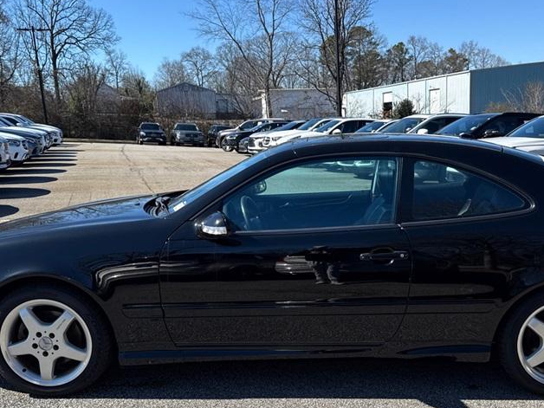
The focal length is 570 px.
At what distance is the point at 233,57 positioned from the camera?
62.2 m

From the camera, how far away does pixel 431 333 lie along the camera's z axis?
3.24 m

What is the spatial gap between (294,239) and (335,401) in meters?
0.98

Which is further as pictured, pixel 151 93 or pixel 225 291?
pixel 151 93

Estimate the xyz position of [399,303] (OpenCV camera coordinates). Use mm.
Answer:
(733, 571, 3202)

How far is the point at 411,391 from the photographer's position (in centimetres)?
333

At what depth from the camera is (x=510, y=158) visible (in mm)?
3372

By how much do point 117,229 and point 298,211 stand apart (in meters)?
1.05

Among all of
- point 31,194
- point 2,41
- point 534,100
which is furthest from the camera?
point 2,41

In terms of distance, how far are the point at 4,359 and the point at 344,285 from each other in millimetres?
2041

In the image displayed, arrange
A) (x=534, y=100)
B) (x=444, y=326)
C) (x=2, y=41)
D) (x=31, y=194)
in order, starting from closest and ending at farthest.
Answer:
1. (x=444, y=326)
2. (x=31, y=194)
3. (x=534, y=100)
4. (x=2, y=41)

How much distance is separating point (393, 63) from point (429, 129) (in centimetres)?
5972

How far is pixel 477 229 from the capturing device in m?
3.20

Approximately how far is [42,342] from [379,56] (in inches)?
2693

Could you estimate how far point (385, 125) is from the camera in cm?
2008

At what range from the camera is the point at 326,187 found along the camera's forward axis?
380 cm

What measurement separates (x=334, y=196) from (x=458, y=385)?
56.1 inches

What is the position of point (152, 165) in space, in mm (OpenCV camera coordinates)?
(-4176, -1303, 20973)

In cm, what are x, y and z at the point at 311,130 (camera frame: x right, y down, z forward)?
(174, -315, 2501)

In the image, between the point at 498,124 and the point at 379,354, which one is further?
the point at 498,124

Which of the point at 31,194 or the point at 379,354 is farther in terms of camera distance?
the point at 31,194

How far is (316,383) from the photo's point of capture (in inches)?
138

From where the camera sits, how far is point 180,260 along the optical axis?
3288 mm
